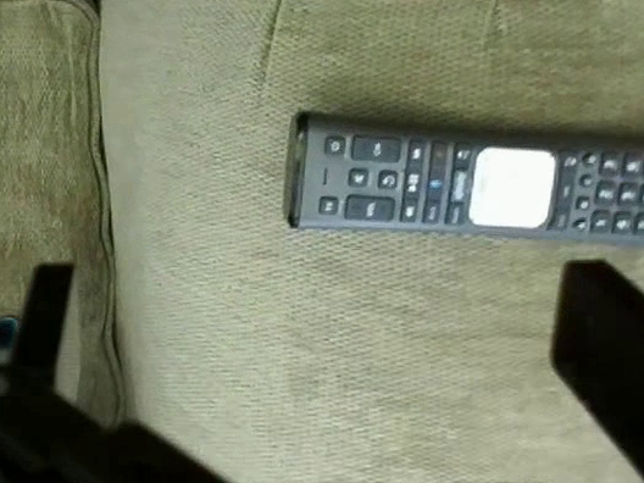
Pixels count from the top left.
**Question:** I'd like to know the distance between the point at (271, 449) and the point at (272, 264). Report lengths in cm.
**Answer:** 10.2 centimeters

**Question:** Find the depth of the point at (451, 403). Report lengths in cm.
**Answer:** 45.6 centimeters

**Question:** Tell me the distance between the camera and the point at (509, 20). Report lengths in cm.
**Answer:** 41.2 centimeters

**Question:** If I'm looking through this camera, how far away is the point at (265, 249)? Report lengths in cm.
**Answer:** 46.2 centimeters

